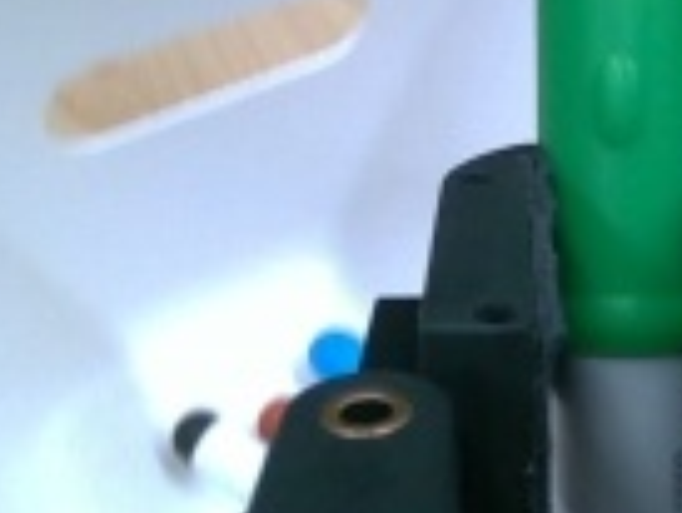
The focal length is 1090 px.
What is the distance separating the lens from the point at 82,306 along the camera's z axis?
30.6cm

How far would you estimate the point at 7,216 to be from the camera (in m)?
0.27

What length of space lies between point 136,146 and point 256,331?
8.3 centimetres

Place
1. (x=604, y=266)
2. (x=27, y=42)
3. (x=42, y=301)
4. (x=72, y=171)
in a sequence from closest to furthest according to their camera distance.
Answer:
(x=604, y=266) → (x=27, y=42) → (x=72, y=171) → (x=42, y=301)

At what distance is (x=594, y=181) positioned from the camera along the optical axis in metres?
0.10

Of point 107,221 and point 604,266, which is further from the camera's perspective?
point 107,221

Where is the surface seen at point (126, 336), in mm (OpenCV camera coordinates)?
(-58, 21, 321)

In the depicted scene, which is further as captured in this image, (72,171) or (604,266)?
(72,171)

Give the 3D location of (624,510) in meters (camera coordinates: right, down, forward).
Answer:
(0.027, 0.024, 0.100)

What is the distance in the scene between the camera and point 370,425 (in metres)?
0.07

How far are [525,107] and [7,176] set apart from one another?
13.4 cm

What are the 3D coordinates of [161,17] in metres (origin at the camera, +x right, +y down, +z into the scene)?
(-0.038, -0.053, 0.243)

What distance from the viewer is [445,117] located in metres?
0.32

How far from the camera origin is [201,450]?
0.999 feet

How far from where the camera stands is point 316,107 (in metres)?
0.30

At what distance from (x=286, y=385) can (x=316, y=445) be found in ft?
0.85

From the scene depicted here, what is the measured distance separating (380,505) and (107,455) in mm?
260

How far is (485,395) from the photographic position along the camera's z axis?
7.3 cm

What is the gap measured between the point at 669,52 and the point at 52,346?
23.6 centimetres

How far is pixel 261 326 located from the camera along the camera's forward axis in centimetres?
33.5

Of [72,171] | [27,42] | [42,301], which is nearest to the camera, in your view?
[27,42]

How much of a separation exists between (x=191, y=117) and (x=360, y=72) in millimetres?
48
